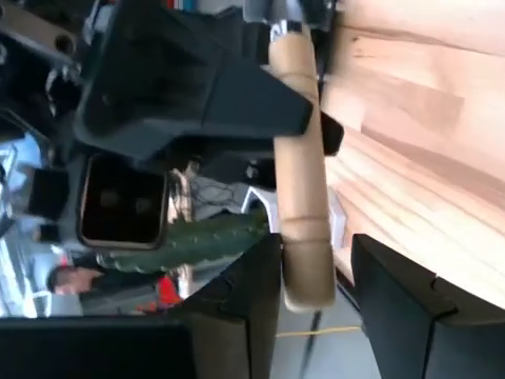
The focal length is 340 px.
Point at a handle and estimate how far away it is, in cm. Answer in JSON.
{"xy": [298, 151], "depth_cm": 10.9}
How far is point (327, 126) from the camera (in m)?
0.121
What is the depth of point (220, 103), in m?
0.113
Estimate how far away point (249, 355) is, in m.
0.063
